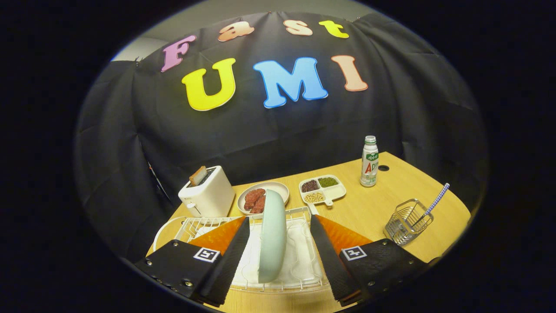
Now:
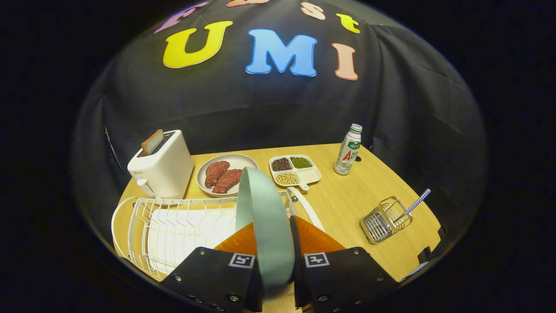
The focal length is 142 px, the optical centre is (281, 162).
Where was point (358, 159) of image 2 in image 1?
[384, 168]
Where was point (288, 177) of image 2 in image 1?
[315, 196]
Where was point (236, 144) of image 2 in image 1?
[273, 172]
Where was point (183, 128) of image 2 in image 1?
[223, 164]
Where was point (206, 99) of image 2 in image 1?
[238, 136]
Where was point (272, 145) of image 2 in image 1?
[303, 170]
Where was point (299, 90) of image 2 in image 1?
[317, 114]
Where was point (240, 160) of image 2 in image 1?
[274, 186]
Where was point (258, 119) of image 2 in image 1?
[287, 147]
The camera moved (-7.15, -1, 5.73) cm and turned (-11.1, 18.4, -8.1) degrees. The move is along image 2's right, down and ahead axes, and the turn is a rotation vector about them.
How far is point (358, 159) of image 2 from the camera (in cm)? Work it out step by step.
Match in image 1: (384, 168)
Lens distortion: too large to triangulate
Depth by eye ≈ 60.7 cm
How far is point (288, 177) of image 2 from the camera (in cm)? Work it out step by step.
Match in image 1: (315, 196)
Lens distortion: too large to triangulate
Depth by eye ≈ 45.1 cm
